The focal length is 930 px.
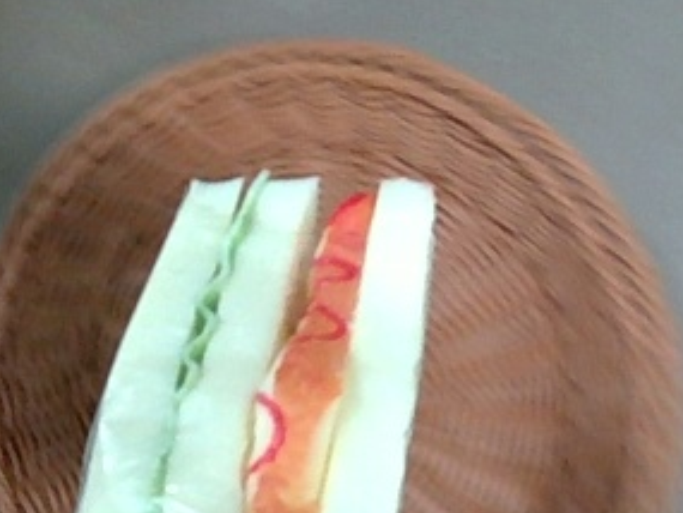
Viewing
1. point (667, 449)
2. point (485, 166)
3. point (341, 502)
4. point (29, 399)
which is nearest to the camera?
point (341, 502)

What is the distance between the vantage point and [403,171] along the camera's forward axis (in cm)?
40.1

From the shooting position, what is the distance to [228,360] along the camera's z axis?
151 millimetres

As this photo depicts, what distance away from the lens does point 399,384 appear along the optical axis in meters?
0.151

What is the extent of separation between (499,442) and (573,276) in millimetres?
80

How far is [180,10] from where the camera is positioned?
1.386ft

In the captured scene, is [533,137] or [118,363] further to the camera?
[533,137]

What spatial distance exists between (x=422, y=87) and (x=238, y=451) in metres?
0.233

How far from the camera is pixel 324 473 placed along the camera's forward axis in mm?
139

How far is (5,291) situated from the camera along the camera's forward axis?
1.268 ft

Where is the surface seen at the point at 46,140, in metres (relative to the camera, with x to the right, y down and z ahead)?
(-0.136, -0.052, 0.438)

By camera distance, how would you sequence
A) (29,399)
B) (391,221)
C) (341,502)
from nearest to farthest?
(341,502), (391,221), (29,399)

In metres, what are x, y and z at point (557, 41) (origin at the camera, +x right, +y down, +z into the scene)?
(0.087, -0.086, 0.393)

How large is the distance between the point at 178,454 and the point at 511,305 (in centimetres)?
26.6

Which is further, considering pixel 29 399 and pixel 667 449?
pixel 29 399

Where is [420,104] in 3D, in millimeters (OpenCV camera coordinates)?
(29, -55, 356)

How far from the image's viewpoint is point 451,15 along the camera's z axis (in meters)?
0.401

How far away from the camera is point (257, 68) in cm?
36.3

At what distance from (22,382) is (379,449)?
0.298 meters

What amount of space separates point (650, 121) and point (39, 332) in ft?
0.892

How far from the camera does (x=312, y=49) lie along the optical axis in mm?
359

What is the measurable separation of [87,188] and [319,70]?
0.108 metres

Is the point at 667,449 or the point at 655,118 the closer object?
the point at 667,449
